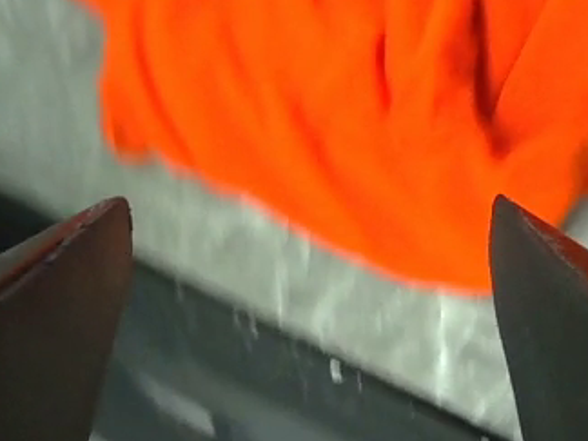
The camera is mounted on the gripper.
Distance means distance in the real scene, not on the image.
The distance from the spot at pixel x=461, y=225 to the spot at pixel x=29, y=133 is 29.7 cm.
In camera coordinates, the spot at pixel x=354, y=35 has a depth of 30.7 cm.
The spot at pixel x=382, y=229 and the spot at pixel x=111, y=282 differ in depth, and the closer of them is the spot at pixel x=111, y=282.
Comparing the spot at pixel x=530, y=146 and the spot at pixel x=29, y=133, the smaller distance from the camera belongs to the spot at pixel x=530, y=146.
From where the picture was taken, the spot at pixel x=529, y=8 is about 27.7 cm away.
From the lens, the spot at pixel x=461, y=225 is about 29.7 cm away.
The actual distance between the spot at pixel x=530, y=146 and the spot at pixel x=111, y=282 is close to 18.2 cm.
